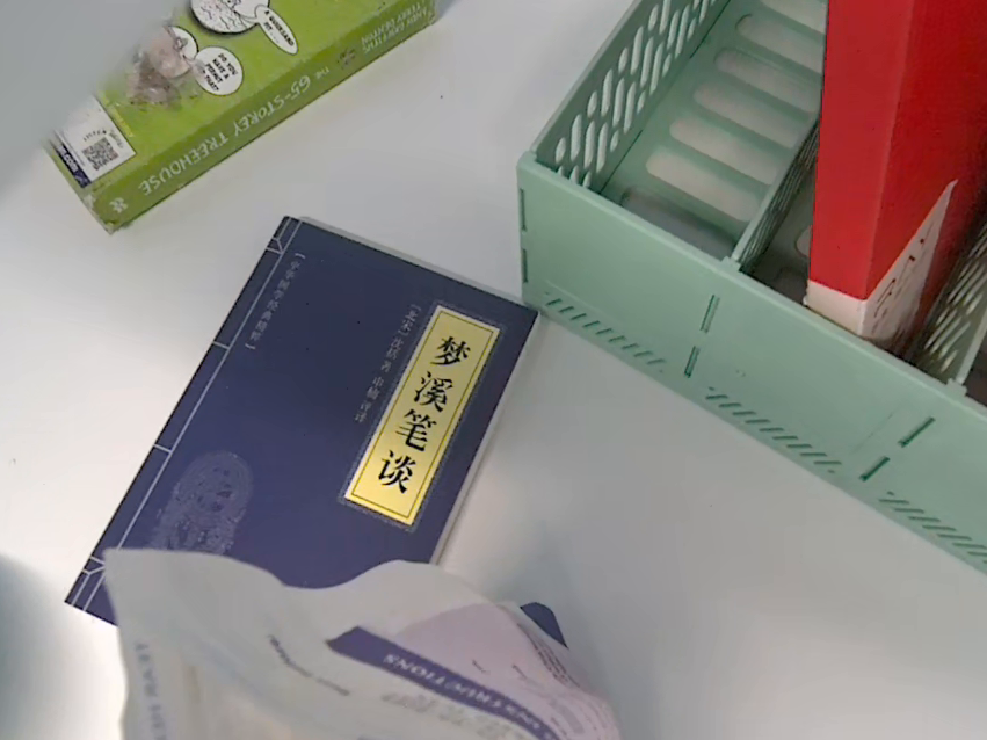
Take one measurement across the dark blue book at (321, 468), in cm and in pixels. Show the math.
Real span ≈ 13.2 cm
Edges: (185, 390), (442, 537)
Apparent span = √((442 - 185)² + (537 - 390)²) = 296 px
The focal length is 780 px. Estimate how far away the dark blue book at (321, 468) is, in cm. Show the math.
Depth = focal length × real span / apparent span = 780 × 13.2 / 296 = 34.8 cm
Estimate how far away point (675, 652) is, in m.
0.32
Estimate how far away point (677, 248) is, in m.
0.27
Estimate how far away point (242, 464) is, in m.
0.34
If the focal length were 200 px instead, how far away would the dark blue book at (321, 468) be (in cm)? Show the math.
Depth = focal length × real span / apparent span = 200 × 13.2 / 296 = 8.9 cm
